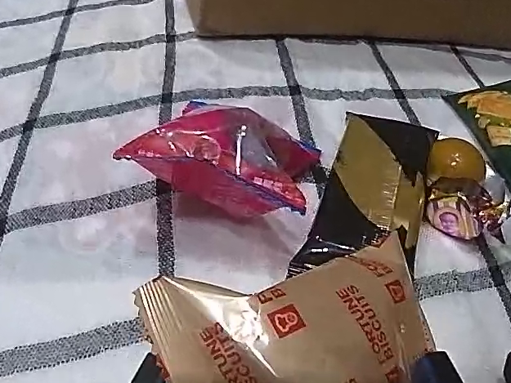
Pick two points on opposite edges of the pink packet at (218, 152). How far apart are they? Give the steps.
Actual size: about 5.0 cm
Edge pixels: (161, 123), (304, 197)
Apparent size = sqrt((304 - 161)^2 + (197 - 123)^2) = 161 px
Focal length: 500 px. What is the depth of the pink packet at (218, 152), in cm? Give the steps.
Depth = focal length * actual size / apparent size = 500 * 5.0 / 161 = 15.5 cm
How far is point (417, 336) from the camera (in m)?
0.122
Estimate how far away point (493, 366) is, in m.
0.154
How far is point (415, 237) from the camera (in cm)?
16.9
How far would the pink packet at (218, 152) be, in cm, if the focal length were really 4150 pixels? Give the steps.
Depth = focal length * actual size / apparent size = 4150 * 5.0 / 161 = 128.9 cm
